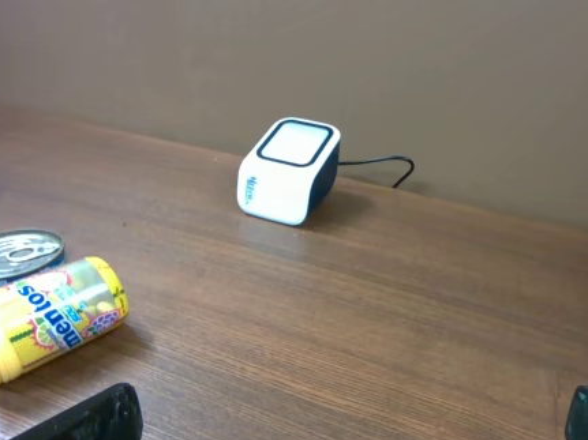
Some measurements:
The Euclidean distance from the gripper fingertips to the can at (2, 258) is 0.379 m.
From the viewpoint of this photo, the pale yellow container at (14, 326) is 0.269 m away.
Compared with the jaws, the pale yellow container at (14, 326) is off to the left.
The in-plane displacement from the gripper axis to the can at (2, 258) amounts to 0.282 m left and 0.084 m down.
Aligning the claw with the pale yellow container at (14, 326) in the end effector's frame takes 0.210 m left and 0.087 m down.
